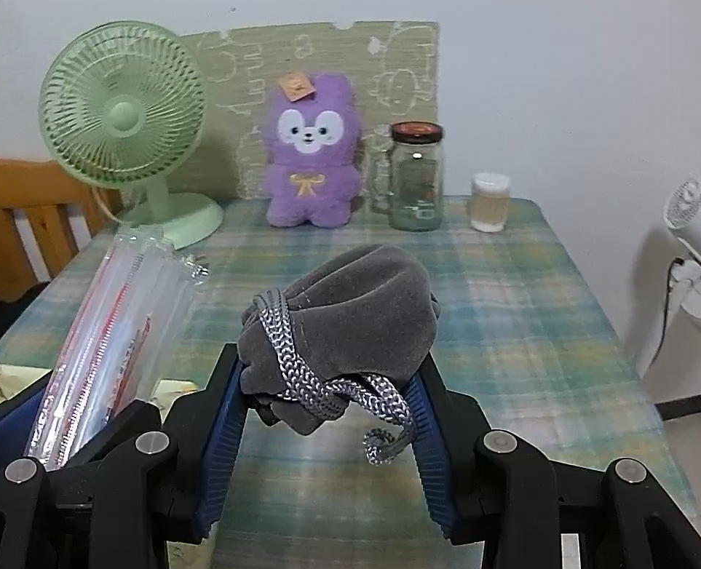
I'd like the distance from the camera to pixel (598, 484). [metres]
0.072 metres.
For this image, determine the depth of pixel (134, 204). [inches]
Roughly 28.7 inches.
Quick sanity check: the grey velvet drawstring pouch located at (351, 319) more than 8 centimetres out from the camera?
Yes
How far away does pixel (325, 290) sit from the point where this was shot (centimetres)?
Maybe 11.5 centimetres.
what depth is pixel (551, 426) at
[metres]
0.339 metres or so.
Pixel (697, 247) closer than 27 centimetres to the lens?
No
